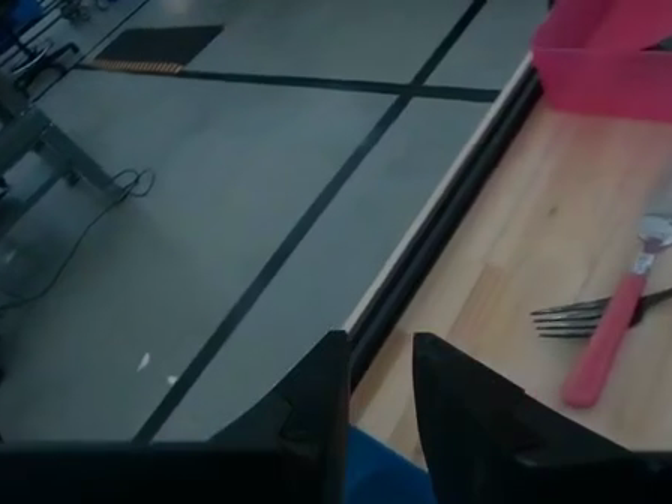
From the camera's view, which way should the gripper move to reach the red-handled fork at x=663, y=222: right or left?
right
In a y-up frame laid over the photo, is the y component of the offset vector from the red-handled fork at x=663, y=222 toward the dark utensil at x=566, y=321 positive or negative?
negative
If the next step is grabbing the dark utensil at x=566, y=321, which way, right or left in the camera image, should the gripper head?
right
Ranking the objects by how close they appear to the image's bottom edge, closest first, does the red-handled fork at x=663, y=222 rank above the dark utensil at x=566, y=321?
no
